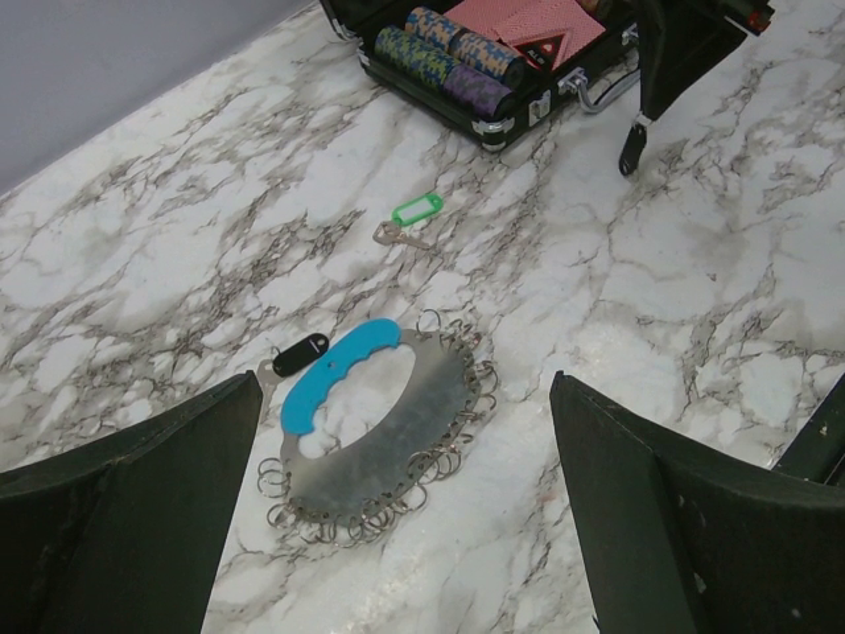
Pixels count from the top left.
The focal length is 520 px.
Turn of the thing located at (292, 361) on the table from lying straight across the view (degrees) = 36
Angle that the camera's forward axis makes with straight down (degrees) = 30
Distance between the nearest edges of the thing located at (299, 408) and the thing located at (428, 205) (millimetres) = 98
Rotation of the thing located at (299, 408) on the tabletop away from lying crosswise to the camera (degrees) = 46
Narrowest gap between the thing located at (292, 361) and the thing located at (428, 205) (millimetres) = 123
